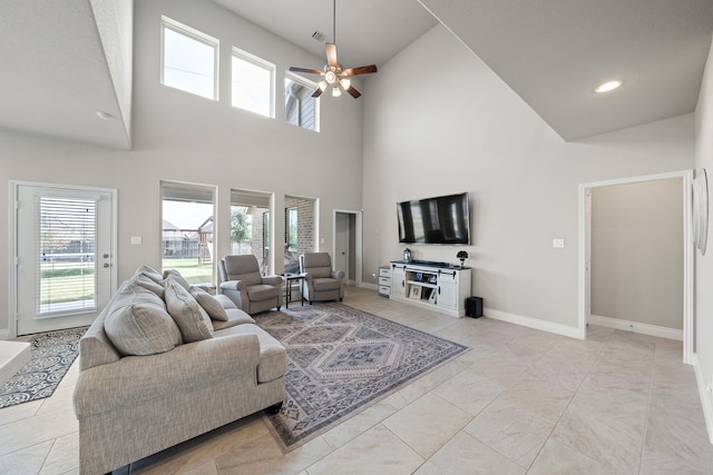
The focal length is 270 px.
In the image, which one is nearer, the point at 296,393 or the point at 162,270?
the point at 296,393

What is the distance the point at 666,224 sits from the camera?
3.55m

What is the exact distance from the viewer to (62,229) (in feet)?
12.3

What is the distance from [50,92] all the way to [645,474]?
5.28 meters

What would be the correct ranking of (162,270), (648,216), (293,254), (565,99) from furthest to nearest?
(293,254) → (162,270) → (648,216) → (565,99)

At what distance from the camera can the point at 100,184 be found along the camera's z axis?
3.99 metres

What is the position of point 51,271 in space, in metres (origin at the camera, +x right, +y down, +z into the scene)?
(-4.17, 0.47, 3.70)

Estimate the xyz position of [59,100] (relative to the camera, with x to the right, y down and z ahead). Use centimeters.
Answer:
(-291, -134, 265)

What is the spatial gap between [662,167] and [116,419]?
5238 millimetres

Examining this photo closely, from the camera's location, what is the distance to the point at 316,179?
6375 mm

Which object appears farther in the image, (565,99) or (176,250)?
(176,250)

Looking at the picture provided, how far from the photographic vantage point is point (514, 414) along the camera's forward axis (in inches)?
78.8

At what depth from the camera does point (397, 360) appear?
285 centimetres

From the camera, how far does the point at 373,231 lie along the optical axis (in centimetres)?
686

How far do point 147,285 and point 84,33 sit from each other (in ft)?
6.08

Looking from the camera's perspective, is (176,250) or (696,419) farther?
(176,250)

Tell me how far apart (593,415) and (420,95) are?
575 centimetres

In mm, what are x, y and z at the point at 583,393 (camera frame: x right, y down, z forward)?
(1916, 1318, 2279)

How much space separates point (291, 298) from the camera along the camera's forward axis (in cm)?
565

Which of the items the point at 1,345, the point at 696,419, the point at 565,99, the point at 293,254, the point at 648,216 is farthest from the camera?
the point at 293,254

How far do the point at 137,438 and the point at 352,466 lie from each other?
119 centimetres

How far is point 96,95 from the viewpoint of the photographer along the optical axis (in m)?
2.55

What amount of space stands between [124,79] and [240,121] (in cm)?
223
